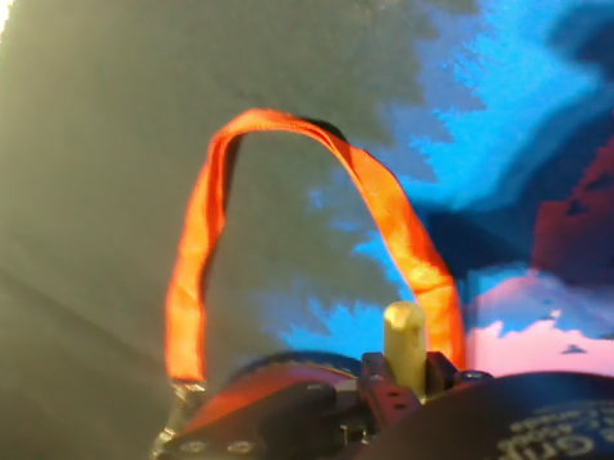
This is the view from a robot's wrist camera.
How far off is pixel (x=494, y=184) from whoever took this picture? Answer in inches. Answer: From the lens, pixel (x=494, y=184) is about 13.3 inches away.
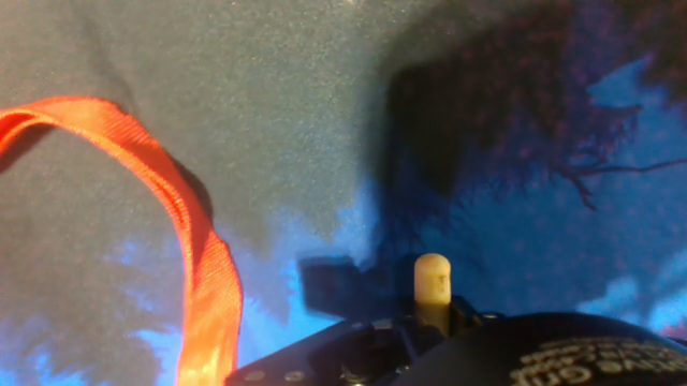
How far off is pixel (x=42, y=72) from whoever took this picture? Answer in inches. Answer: From the lens, pixel (x=42, y=72) is about 7.3 inches away.
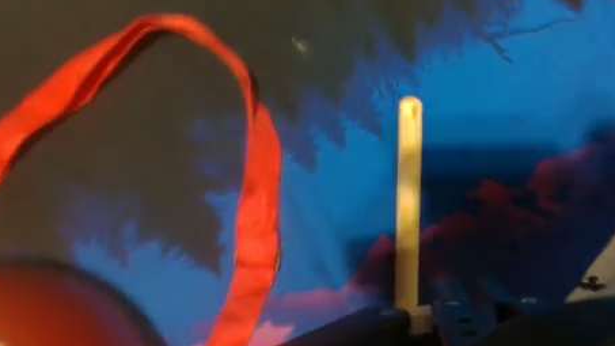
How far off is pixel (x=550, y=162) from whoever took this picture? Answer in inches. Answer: From the lens, pixel (x=550, y=162) is about 15.0 inches away.
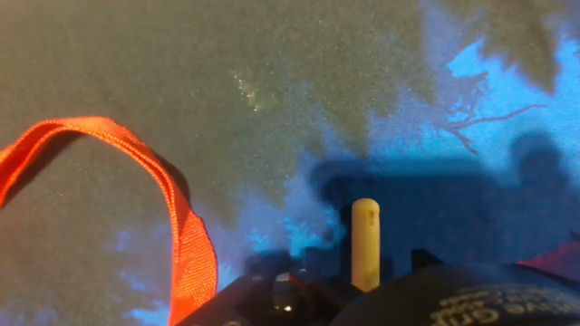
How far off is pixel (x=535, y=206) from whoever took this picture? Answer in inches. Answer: From the lens, pixel (x=535, y=206) is about 9.0 inches away.
